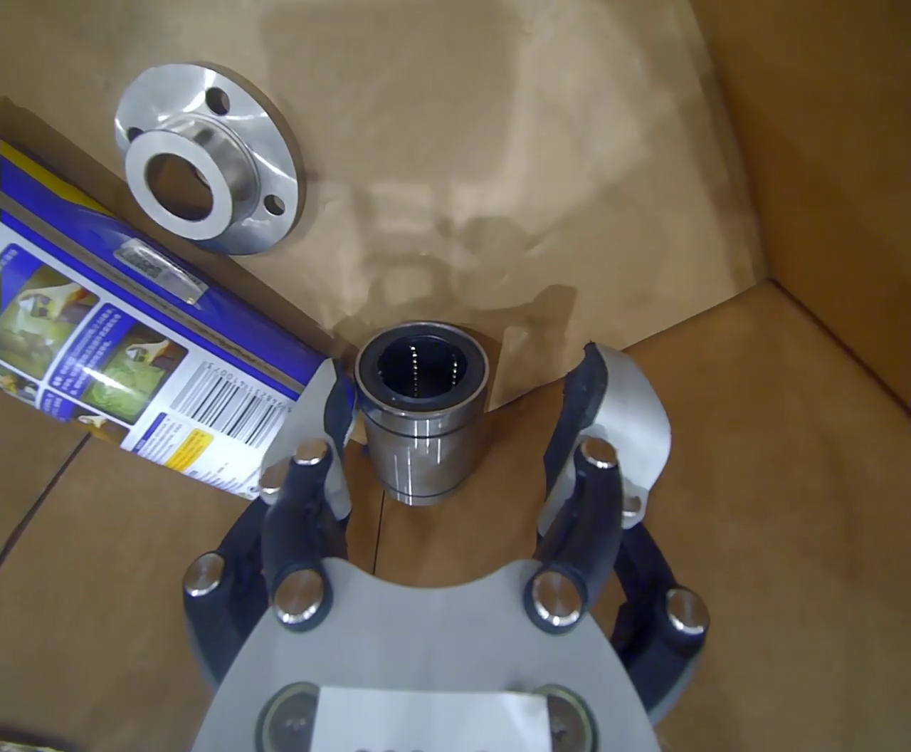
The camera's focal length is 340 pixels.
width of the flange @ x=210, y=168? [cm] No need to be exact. About 5 centimetres.
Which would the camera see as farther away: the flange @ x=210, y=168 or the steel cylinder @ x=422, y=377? The steel cylinder sits farther back.
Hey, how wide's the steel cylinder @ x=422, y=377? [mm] 44 millimetres
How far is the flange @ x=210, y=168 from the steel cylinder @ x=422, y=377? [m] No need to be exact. 0.09 metres or so.
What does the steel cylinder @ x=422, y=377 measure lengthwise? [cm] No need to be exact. I'd guess 8 centimetres.
